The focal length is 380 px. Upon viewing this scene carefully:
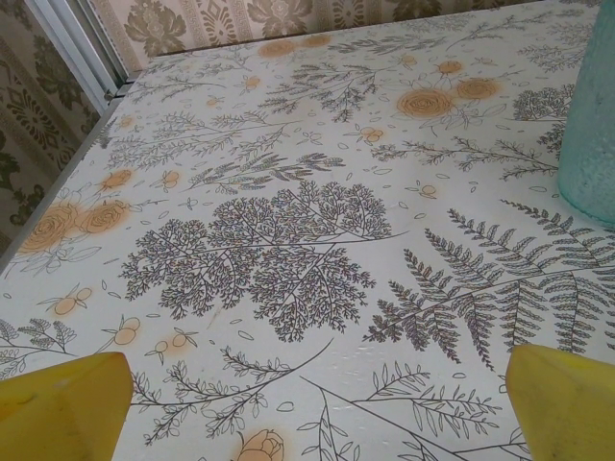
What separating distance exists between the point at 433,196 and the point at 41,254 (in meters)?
0.248

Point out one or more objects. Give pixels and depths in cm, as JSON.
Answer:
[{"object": "teal cup", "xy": [591, 115], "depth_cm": 15.3}]

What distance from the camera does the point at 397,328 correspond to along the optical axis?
169mm

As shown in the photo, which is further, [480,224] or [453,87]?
[453,87]

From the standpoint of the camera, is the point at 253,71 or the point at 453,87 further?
the point at 253,71

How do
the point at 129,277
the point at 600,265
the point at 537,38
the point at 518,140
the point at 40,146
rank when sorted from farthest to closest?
1. the point at 40,146
2. the point at 537,38
3. the point at 518,140
4. the point at 129,277
5. the point at 600,265

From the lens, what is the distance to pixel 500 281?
176 mm

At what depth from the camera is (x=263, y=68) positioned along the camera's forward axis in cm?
35.9

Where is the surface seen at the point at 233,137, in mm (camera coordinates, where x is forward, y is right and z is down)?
(290, -60, -72)

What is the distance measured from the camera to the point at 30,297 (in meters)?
0.216

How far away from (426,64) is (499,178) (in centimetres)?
14.8

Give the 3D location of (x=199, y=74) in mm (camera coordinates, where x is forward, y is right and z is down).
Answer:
(374, -112, -157)

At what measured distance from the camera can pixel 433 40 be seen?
0.343m

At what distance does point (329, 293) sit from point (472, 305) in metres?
0.067

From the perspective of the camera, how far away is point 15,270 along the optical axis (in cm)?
23.3

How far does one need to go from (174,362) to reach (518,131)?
247 millimetres

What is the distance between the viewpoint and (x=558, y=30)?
12.58 inches

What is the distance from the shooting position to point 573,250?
0.591 ft
